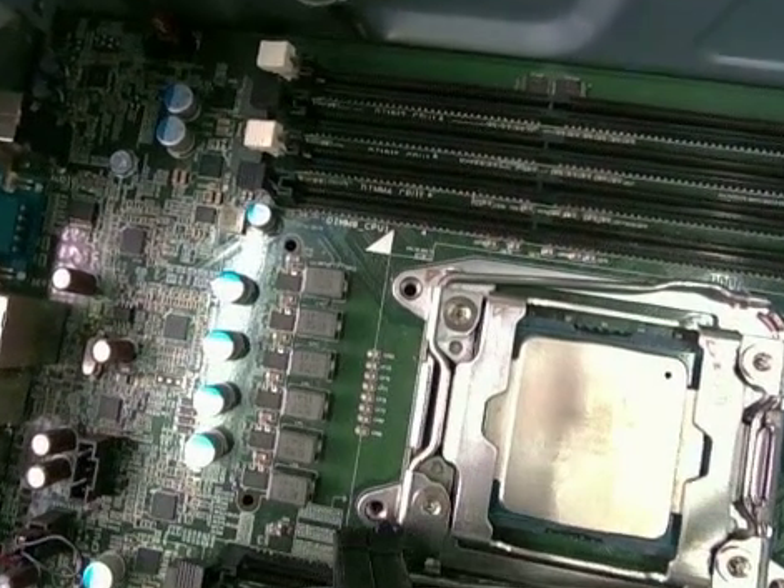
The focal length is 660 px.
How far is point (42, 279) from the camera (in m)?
0.180
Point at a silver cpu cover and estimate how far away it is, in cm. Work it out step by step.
Pixel: (598, 417)
Opposite edges: (412, 416), (780, 455)
Apparent size = sqrt((780 - 412)^2 + (455 - 416)^2) = 370 px
Real size: about 8.3 cm
Distance from the camera = focal length * real size / apparent size = 660 * 8.3 / 370 = 14.8 cm
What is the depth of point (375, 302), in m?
0.169
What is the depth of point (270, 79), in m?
0.158
